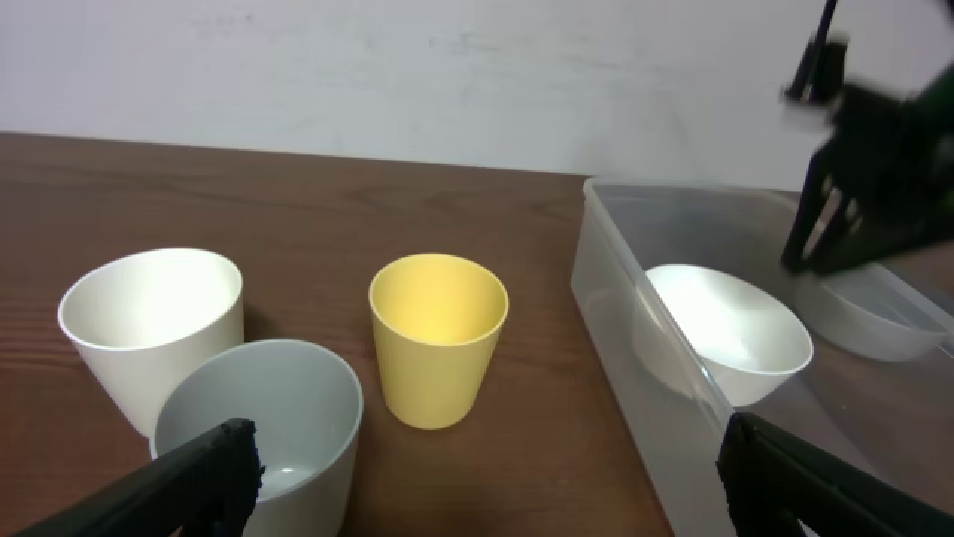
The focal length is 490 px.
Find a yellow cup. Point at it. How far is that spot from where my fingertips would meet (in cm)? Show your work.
Where the fingertips would meet: at (475, 441), depth ~ 9.5 cm
Yellow cup: at (438, 299), depth ~ 30.2 cm
Forward = object depth - fingertip depth = 30.2 - 9.5 = 20.7 cm
Right of the fingertips ~ -2.5 cm
Down from the fingertips ~ -1.6 cm
Straight-line distance = sqrt(forward**2 + right**2 + down**2) = sqrt(20.7**2 + (-2.5)**2 + (-1.6)**2) = 20.9 cm
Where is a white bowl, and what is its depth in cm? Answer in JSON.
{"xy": [747, 334], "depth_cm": 36.2}
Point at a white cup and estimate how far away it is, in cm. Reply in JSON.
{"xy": [151, 311], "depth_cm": 26.6}
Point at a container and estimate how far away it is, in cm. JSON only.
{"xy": [869, 407], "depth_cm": 35.6}
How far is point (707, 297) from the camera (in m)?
0.377
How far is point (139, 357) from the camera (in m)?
0.210
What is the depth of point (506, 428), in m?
0.300
